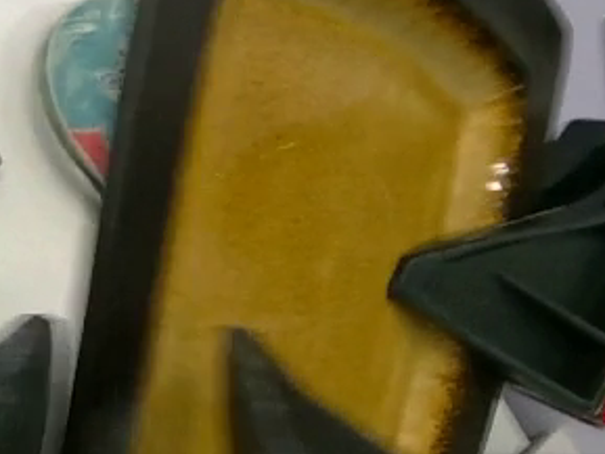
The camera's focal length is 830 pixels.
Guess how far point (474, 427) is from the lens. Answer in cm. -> Depth: 27.6 cm.
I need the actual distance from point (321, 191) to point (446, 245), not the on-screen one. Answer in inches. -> Somewhere around 2.4 in.
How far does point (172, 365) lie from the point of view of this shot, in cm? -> Depth: 16.4 cm.
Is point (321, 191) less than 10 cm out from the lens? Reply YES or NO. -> NO.
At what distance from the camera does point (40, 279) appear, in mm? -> Roughly 531 mm.
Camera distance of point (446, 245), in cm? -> Approximately 24.9 cm.
